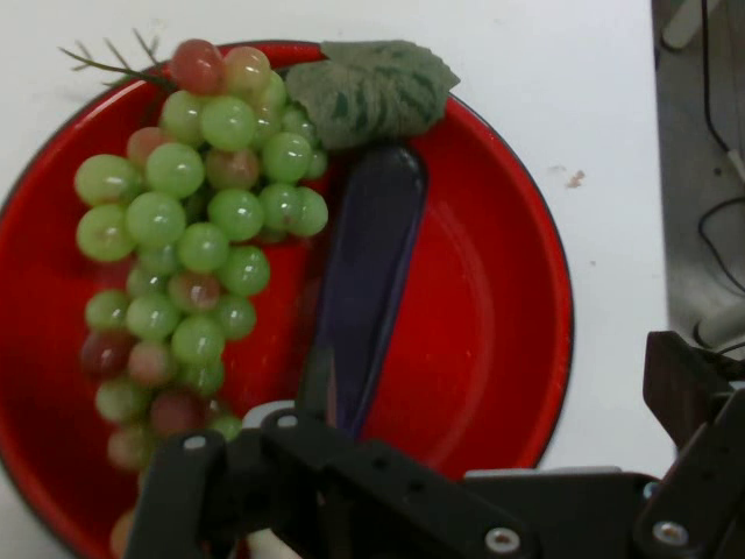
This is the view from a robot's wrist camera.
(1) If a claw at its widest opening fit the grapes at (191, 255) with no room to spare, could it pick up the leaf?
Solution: no
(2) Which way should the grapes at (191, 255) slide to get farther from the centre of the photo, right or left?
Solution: left
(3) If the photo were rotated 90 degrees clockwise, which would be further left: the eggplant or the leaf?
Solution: the eggplant
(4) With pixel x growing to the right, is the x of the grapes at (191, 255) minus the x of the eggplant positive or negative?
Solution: negative
